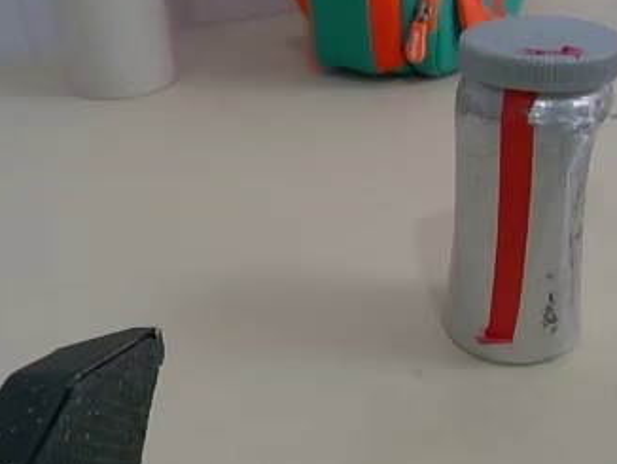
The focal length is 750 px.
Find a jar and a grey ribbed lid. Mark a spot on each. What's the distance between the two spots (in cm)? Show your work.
Jar: at (536, 89), depth ≈ 21.2 cm
Grey ribbed lid: at (519, 53), depth ≈ 21.2 cm
Gap across the image ≈ 1.1 cm
Depth gap = 21.2 − 21.2 = 0.0 cm
Straight-line distance = √(gap across the image² + depth gap²) = √(1.1² + 0.0²) = 1.1 cm
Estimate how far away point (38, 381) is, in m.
0.076
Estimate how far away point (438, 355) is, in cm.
27.4
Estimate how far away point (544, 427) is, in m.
0.244
